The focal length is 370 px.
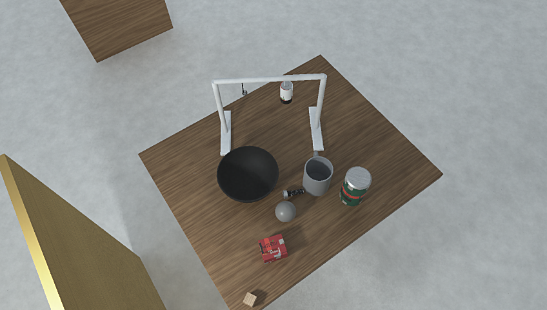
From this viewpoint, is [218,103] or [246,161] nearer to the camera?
[218,103]

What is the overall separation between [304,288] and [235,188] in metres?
0.78

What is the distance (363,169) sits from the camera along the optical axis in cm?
95.6

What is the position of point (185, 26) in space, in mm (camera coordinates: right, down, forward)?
(-575, -837, 2429)

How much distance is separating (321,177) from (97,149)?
1.41 meters

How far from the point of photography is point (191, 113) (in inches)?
82.28

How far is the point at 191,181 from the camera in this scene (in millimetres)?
1079

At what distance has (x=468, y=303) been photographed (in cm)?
158.7

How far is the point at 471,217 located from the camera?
1772 mm

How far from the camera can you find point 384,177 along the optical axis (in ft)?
3.54

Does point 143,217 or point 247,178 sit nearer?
point 247,178

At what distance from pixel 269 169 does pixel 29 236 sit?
58.9 centimetres

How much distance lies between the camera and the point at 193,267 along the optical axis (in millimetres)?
1675

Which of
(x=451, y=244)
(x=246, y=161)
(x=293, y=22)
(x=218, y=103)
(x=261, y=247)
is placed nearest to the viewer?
(x=261, y=247)

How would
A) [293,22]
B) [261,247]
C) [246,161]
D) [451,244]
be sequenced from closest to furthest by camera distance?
[261,247]
[246,161]
[451,244]
[293,22]

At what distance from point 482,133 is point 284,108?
1354mm

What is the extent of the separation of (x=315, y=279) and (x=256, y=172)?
2.565ft

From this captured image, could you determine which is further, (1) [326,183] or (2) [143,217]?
(2) [143,217]

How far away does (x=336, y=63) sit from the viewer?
225.8 centimetres

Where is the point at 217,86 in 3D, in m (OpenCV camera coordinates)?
(-0.145, -0.176, 0.953)

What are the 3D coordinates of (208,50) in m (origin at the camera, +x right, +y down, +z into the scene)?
(-0.410, -0.656, 2.326)

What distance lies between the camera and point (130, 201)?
183.3 cm

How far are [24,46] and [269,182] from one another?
2174mm
